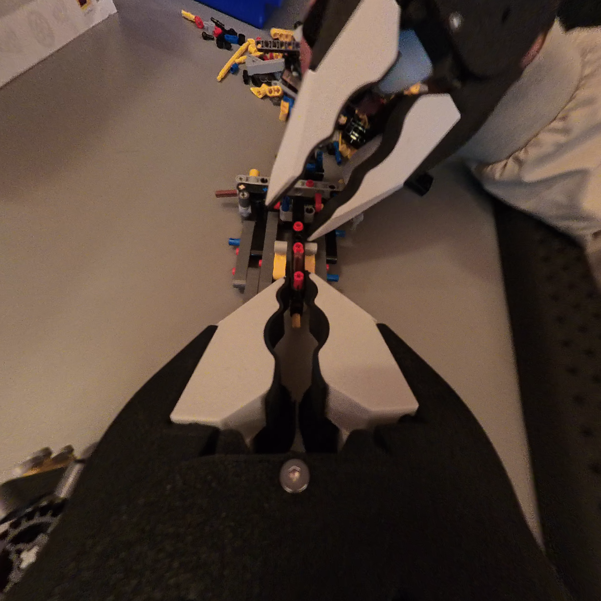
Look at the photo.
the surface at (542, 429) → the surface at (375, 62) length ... 24.7 cm.
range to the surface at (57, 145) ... 17.5 cm.
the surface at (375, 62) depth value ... 11.4 cm.
